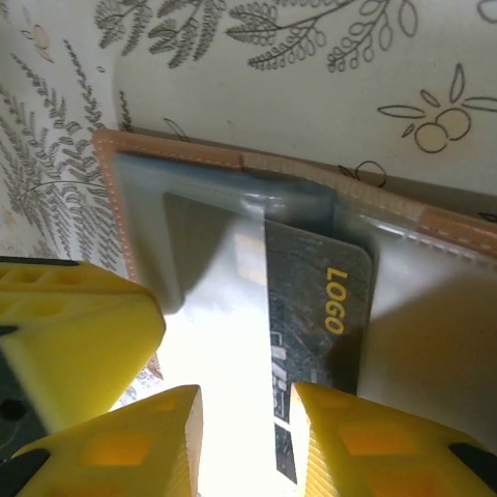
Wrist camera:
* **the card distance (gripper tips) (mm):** 29
